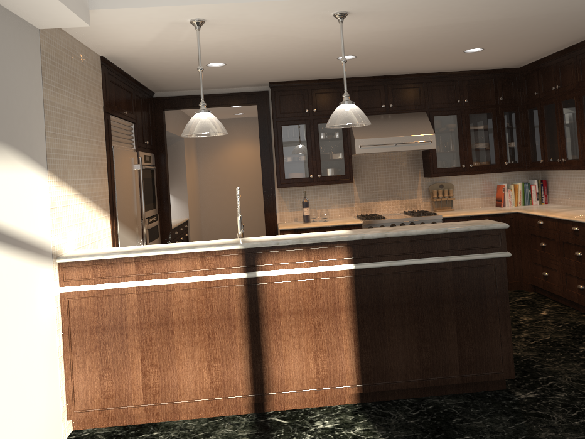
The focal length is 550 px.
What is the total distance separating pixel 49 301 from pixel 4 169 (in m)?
0.91

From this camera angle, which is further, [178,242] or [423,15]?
[178,242]

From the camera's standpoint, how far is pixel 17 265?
9.67ft

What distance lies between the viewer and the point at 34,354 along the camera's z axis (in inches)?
123

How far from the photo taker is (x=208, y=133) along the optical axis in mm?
3877

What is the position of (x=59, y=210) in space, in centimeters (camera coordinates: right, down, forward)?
(-147, -6, 353)

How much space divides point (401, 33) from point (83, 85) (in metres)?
2.53

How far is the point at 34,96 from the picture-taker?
3.20 metres

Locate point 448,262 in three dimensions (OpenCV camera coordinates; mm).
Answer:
(1002, 276, 3595)

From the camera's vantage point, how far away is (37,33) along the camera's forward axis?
10.7ft

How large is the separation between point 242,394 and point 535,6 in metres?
3.34

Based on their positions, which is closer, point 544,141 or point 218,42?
point 218,42

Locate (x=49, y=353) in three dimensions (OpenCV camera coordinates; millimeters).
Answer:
(-1403, 770, 3335)

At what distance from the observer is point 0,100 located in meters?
2.78

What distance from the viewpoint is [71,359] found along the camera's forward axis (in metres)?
3.54

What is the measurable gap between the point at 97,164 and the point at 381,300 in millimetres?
2419

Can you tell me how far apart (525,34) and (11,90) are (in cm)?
409

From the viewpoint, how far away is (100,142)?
4432 mm

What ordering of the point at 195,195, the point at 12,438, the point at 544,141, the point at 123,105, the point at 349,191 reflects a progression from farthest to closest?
1. the point at 195,195
2. the point at 349,191
3. the point at 544,141
4. the point at 123,105
5. the point at 12,438

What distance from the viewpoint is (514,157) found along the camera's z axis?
6.62 metres

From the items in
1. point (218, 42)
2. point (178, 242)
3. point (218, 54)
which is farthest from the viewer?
point (178, 242)

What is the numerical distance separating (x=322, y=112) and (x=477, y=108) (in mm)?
1872

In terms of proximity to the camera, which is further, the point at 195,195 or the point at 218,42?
the point at 195,195
